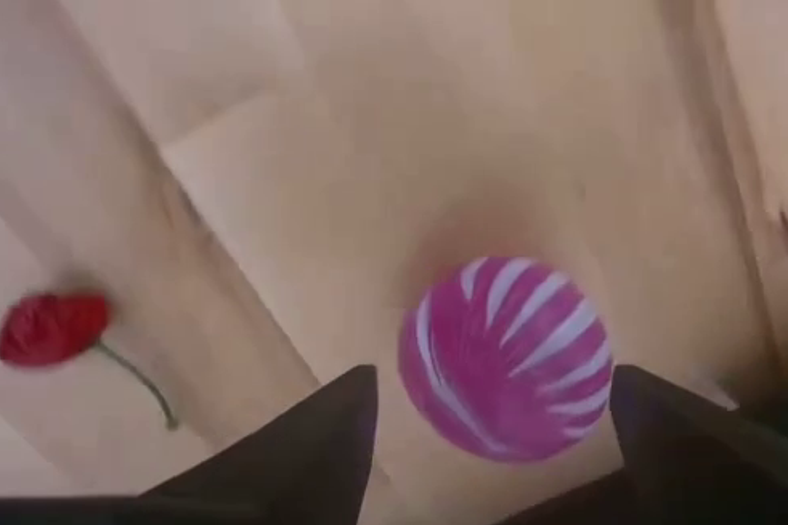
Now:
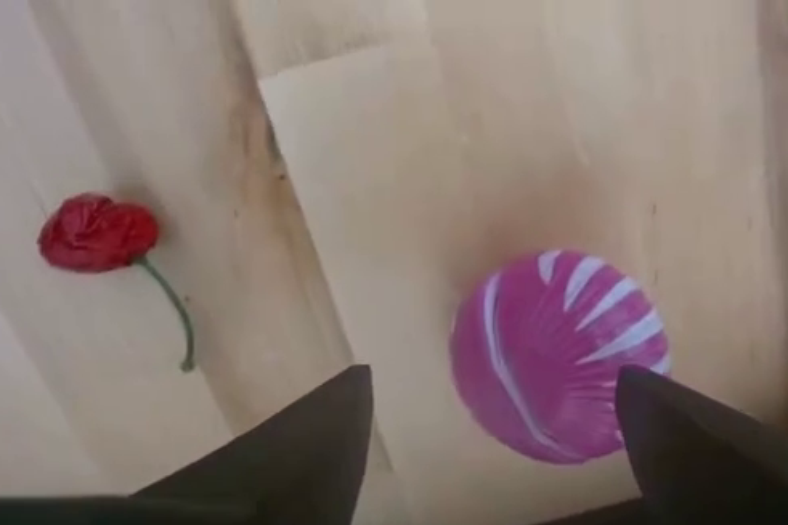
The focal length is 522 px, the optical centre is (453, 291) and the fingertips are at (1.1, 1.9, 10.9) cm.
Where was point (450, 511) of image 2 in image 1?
[451, 507]
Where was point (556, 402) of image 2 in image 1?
[496, 413]
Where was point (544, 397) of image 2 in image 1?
[487, 409]
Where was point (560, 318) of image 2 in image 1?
[485, 334]
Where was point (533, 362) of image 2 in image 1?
[470, 379]
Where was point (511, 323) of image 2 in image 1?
[443, 345]
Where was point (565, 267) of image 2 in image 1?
[486, 279]
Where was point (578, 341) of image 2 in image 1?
[506, 353]
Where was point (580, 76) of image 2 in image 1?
[473, 75]
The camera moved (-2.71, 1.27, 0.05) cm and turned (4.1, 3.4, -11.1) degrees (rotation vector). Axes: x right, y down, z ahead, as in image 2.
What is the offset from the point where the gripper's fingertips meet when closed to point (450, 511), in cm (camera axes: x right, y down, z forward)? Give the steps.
Match in image 1: (451, 507)
Lens distortion: small
Corrected for the turn = (451, 507) rotated by (-4.1, -3.4, 11.1) degrees = (373, 545)
Parallax in x = 373 - 450 = -77 px
Pixels from centre = 373 - 453 = -80 px
Depth = (focal length * move right - pixels from centre * move ahead) / parallax = (522 * (-2.71) - (-80) * 0.05) / (-77) = (-1414.62 - (-4)) / (-77) = -1410.62 / (-77) = 18.3 cm
Right of the camera = (x - centre x) * depth / focal length = (450 - 453) * 18.3 / 522 = -0.1 cm
Down from the camera = (y - centre y) * depth / focal length = (511 - 291) * 18.3 / 522 = 7.7 cm
From the fingertips = (right, down, depth) - fingertips = (-0.1, 7.7, 18.3) - (1.1, 1.9, 10.9) = (-1.2, 5.8, 7.4) cm
Between the fingers? no
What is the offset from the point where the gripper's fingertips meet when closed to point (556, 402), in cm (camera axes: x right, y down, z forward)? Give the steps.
Match in image 1: (496, 413)
Lens distortion: small
Corrected for the turn = (496, 413) rotated by (-4.1, -3.4, 11.1) degrees = (437, 456)
Parallax in x = 437 - 556 = -119 px
Pixels from centre = 437 - 453 = -16 px
Depth = (focal length * move right - pixels from centre * move ahead) / parallax = (522 * (-2.71) - (-16) * 0.05) / (-119) = (-1414.62 - (-0.8)) / (-119) = -1413.82 / (-119) = 11.9 cm
Right of the camera = (x - centre x) * depth / focal length = (556 - 453) * 11.9 / 522 = 2.3 cm
Down from the camera = (y - centre y) * depth / focal length = (402 - 291) * 11.9 / 522 = 2.5 cm
From the fingertips = (right, down, depth) - fingertips = (2.3, 2.5, 11.9) - (1.1, 1.9, 10.9) = (1.2, 0.6, 1.0) cm
Between the fingers? maybe
